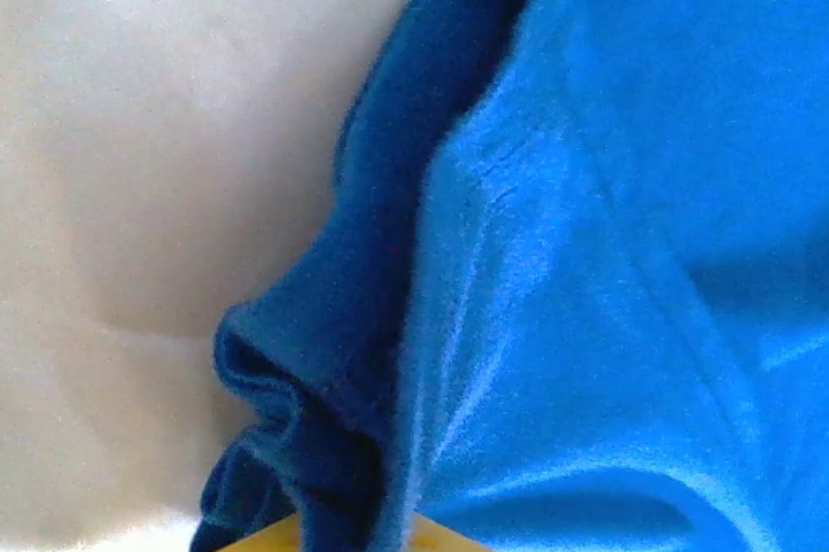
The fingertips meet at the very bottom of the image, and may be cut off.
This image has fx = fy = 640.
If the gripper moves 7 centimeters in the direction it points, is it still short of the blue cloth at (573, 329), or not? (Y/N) N
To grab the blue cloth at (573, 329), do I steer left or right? Right
